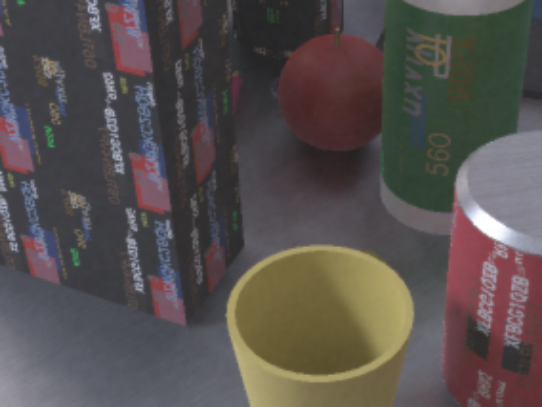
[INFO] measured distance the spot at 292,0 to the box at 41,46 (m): 0.24
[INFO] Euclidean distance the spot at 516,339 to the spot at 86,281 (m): 0.21
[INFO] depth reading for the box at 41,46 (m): 0.43
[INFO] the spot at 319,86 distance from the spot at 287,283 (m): 0.17
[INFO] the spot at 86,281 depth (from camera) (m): 0.52
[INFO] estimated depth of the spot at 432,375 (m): 0.48
